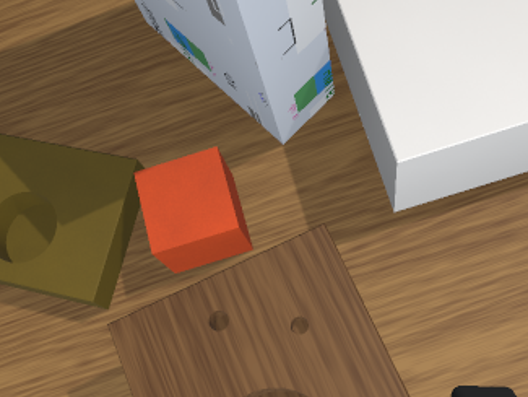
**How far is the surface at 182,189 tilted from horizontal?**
0°

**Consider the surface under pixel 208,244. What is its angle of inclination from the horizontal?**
89°

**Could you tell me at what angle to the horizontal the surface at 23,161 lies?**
0°

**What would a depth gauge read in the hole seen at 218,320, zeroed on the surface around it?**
10 mm

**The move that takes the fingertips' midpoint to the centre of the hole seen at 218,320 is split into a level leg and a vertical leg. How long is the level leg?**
37 mm

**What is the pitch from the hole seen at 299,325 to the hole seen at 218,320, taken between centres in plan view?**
25 mm

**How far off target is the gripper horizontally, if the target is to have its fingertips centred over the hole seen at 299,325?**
31 mm

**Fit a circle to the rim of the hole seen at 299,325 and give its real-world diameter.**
5 mm

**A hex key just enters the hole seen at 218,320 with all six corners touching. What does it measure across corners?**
6 mm

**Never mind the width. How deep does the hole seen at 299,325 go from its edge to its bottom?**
6 mm

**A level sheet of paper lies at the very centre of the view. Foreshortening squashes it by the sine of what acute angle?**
70°

